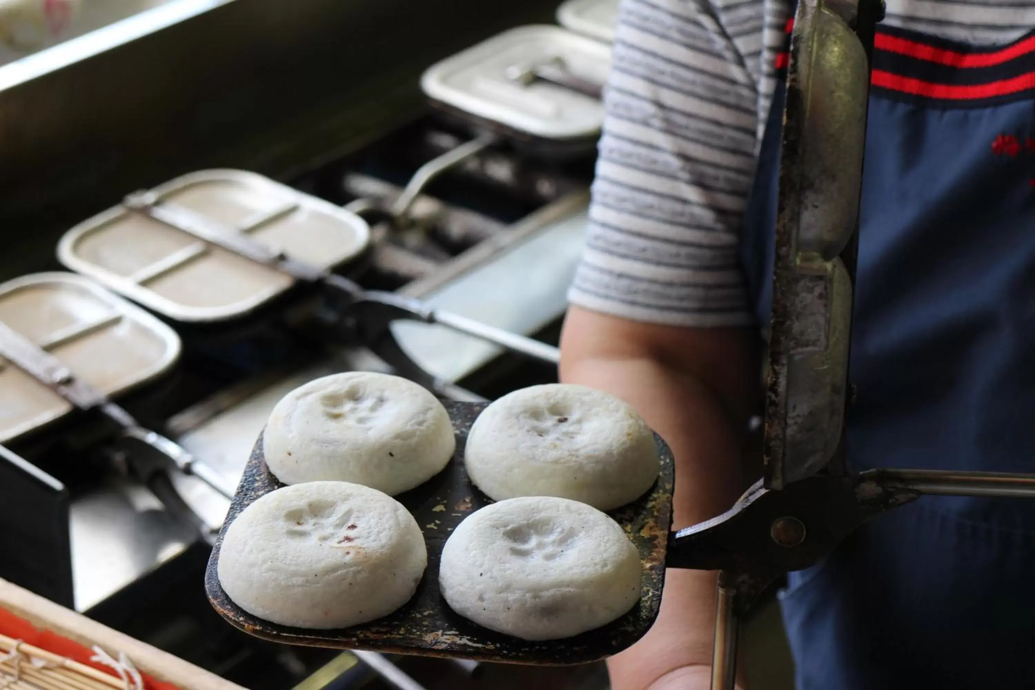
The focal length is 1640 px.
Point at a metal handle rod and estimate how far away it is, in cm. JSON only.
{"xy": [497, 336], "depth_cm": 86.2}
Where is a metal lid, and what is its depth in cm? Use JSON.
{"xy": [201, 263], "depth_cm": 95.3}
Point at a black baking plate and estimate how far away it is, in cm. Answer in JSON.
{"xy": [429, 603], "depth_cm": 61.5}
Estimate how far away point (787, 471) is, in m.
0.559
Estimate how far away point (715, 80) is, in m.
0.779
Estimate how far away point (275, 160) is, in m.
1.103
